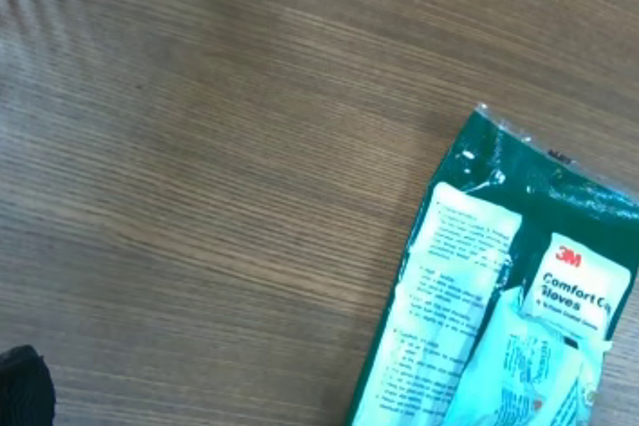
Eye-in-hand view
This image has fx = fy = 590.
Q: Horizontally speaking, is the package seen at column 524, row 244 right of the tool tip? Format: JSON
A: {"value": true}
